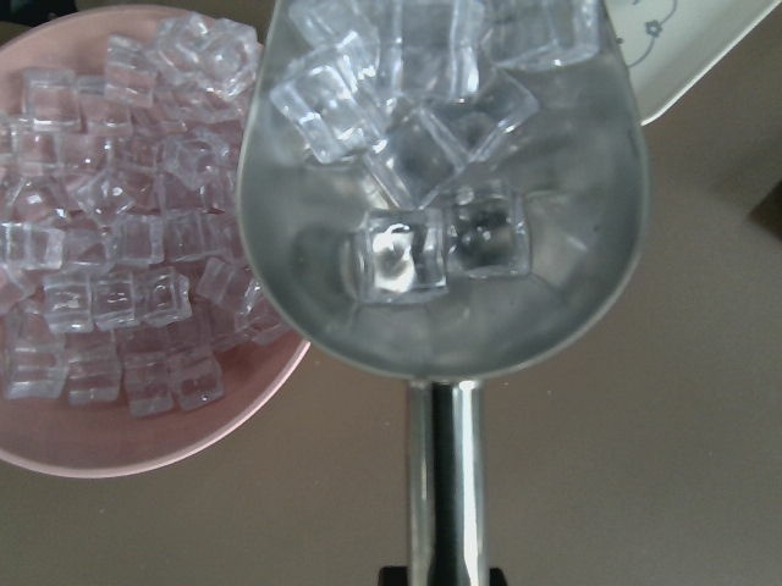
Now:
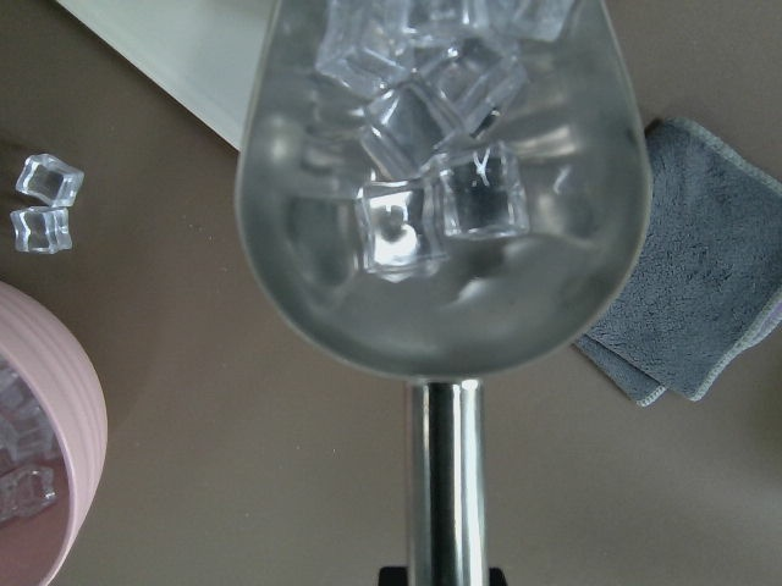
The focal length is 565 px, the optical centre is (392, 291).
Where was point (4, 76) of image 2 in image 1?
out of view
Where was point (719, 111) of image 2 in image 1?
out of view
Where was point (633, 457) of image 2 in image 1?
out of view
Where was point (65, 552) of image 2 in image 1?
[292, 368]
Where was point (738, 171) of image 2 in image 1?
out of view
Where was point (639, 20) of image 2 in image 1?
out of view
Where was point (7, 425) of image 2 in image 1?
[219, 268]
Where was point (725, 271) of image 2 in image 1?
out of view
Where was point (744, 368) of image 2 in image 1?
out of view
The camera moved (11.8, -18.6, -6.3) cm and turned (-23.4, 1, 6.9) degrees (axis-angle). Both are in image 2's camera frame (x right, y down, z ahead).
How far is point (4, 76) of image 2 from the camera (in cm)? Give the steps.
Match in image 1: out of view, so can't triangulate
Depth ≈ 30.7 cm
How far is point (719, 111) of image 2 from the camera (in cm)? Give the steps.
Match in image 1: out of view, so can't triangulate
Depth ≈ 29.9 cm
